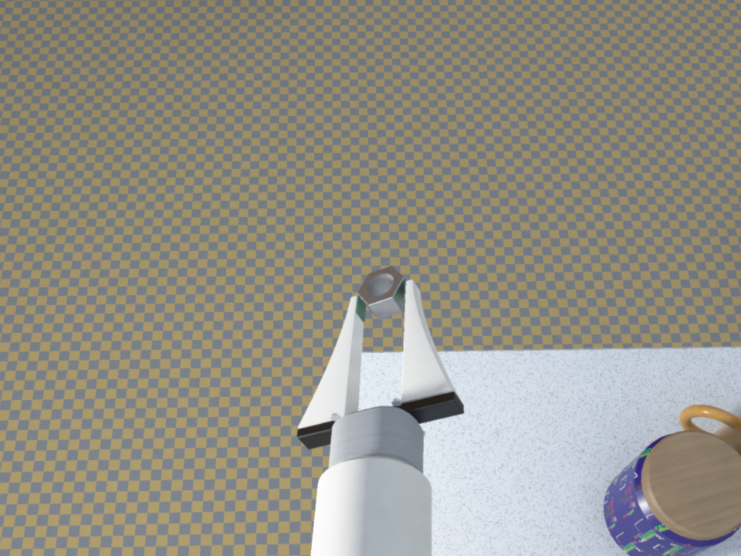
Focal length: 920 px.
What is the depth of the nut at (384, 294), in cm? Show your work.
True size: about 2.8 cm
Opposite edges: (376, 271), (391, 315)
Size in the image = sqrt((391 - 376)^2 + (315 - 271)^2) = 46 px
Depth = focal length * true size / size in the image = 920 * 2.8 / 46 = 56.0 cm
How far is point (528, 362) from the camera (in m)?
0.820
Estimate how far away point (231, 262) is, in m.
1.678
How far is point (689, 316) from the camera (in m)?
1.644
